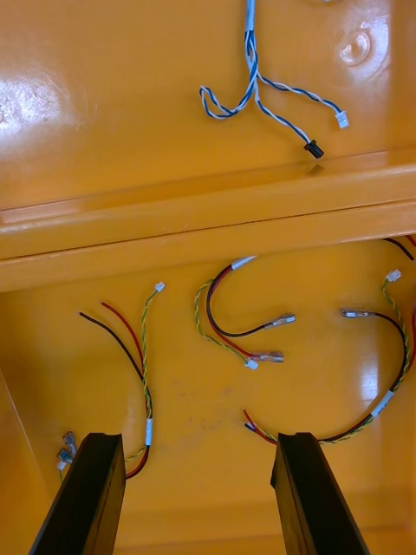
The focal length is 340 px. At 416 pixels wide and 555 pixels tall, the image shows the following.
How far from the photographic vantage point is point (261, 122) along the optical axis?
0.639ft

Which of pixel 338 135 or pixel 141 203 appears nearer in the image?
pixel 141 203

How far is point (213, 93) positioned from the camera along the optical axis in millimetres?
190

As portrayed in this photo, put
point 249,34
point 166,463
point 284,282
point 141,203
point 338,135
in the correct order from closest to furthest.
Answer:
point 141,203 → point 249,34 → point 338,135 → point 284,282 → point 166,463

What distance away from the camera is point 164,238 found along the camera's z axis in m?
0.15

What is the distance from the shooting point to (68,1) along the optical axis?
177mm

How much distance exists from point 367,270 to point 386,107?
3.78 inches

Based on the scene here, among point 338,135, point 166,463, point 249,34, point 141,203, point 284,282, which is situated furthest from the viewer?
point 166,463

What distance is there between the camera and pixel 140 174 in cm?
20.5

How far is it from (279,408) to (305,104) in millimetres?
206

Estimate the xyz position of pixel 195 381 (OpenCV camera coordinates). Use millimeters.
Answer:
(-4, 76, 249)

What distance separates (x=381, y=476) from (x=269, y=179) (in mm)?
264

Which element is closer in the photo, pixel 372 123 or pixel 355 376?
pixel 372 123

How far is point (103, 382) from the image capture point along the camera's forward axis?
0.25m

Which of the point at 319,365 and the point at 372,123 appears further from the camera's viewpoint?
the point at 319,365

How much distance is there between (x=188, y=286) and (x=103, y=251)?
0.08 m

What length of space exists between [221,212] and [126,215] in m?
0.04

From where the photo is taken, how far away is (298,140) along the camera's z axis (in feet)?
0.65

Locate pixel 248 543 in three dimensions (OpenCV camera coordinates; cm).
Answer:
(4.2, 23.3, 29.5)

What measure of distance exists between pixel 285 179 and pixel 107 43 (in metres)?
0.13

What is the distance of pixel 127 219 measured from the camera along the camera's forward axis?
15.0 cm

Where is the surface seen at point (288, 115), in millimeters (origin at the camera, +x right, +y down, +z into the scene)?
(50, -92, 193)

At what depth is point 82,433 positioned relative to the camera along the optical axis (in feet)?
0.87
